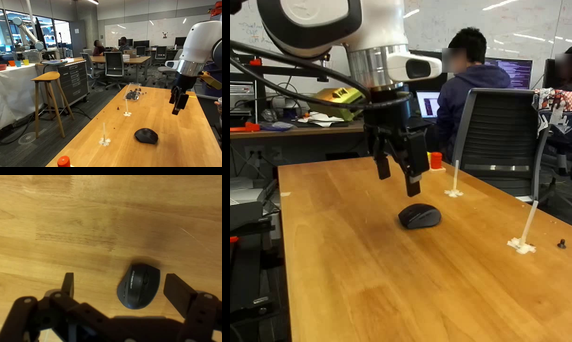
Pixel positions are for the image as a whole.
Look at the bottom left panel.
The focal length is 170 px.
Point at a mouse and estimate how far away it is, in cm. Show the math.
Position in the image: (136, 288)
Endpoints: (123, 276), (154, 295)
Size in pixels = √((154 - 123)² + (295 - 276)²) = 36 px
True size ≈ 6.6 cm
Depth = focal length × true size / size in pixels = 170 × 6.6 / 36 = 31.2 cm
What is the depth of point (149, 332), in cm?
8.4
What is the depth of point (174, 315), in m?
0.361
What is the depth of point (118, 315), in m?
0.370
